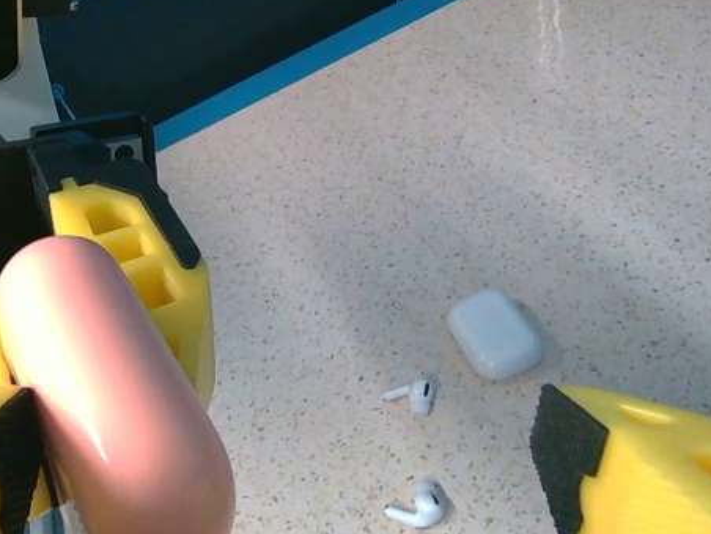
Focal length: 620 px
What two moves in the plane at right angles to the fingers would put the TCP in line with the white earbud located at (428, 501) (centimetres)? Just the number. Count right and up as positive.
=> (7.8, -22.5)
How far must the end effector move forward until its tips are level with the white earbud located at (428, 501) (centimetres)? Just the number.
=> 15.3
